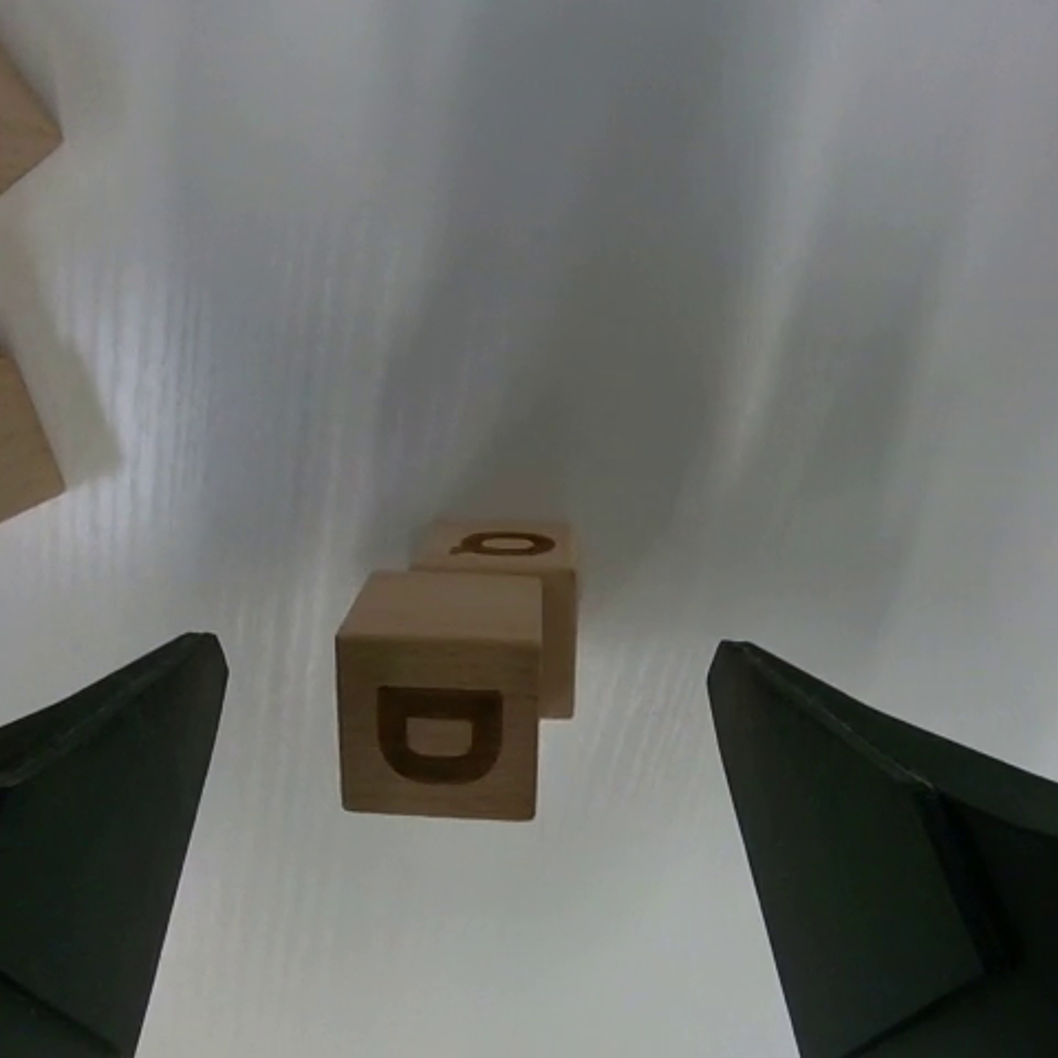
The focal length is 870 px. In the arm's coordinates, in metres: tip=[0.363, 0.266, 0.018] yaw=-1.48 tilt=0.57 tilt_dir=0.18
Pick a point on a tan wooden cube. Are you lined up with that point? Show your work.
Tan wooden cube: at (437, 651)
Spot straight below the gripper: (458, 665)
Gap right in the image ≈ -0.002 m
Gap up in the image ≈ 0.013 m
Image right, in the arm's axes = (cos(yaw), sin(yaw)) = (cos(-1.48), sin(-1.48)) = (0.091, -0.996)
Image up, in the arm's axes = (-sin(yaw), cos(yaw)) = (0.996, 0.091)
Move = gap right * image right + gap up * image up = -0.002 * (0.091, -0.996) + 0.013 * (0.996, 0.091) = (0.013, 0.003) m
Target = tip + move = (0.363, 0.266) + (0.013, 0.003) = (0.376, 0.269) m
Length of the move = sqrt(0.013^2 + 0.003^2) = 0.013 m
Lined up (within 0.02 m)? 0.013 < 0.02, so yes
